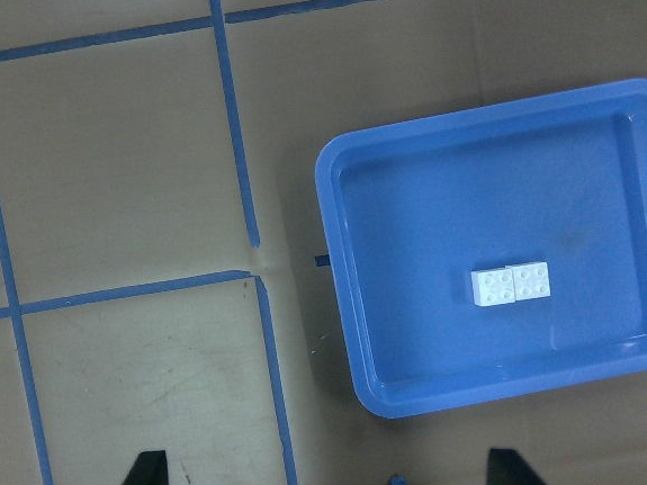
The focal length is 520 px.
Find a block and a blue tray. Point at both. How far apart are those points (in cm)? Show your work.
Block: pixel (493, 285), depth ≈ 49.2 cm
Blue tray: pixel (430, 200), depth ≈ 50.6 cm
Difference across the image ≈ 9.9 cm
Depth difference = 50.6 - 49.2 = 1.4 cm
Total distance = sqrt(difference across the image^2 + depth difference^2) = sqrt(9.9^2 + 1.4^2) = 10.0 cm
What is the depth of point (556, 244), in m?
0.51
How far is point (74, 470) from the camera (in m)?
0.52
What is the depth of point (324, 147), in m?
0.47
